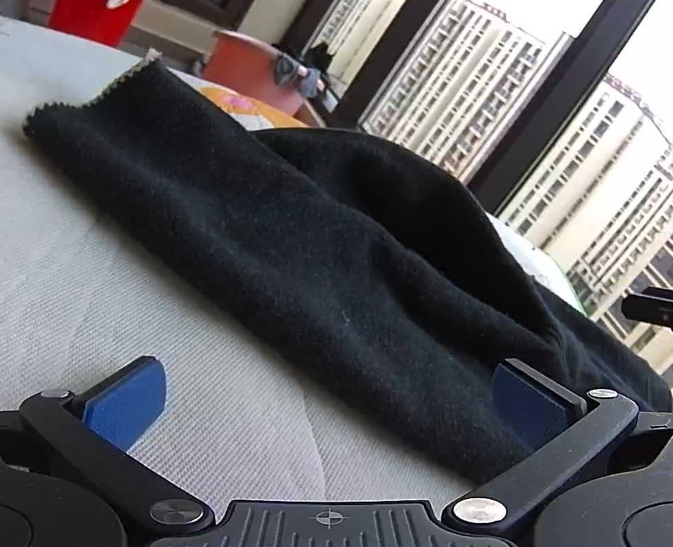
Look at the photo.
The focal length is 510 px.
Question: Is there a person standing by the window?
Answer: No, nobody is visible.

Question: Camera distance of the black fleece cloth near (298, 231)?
Answer: about 24.1 cm

Question: From where this photo was taken, how far away is the spot at (353, 429)?
Answer: about 19.6 cm

Question: Please tell me the depth of the spot at (63, 221) as seen from the camera.
Answer: about 18.5 cm

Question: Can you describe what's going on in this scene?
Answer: A gripper with two blue-padded fingers is reaching toward a dark piece of fabric lying in folds on a pale textured surface. Behind it are red and pinkish-orange containers, and tall apartment buildings can be seen through dark-framed windows. The view is tilted.

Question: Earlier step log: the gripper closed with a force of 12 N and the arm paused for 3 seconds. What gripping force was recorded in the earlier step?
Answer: 12 N

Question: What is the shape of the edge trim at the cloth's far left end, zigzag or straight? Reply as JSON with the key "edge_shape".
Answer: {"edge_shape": "zigzag"}

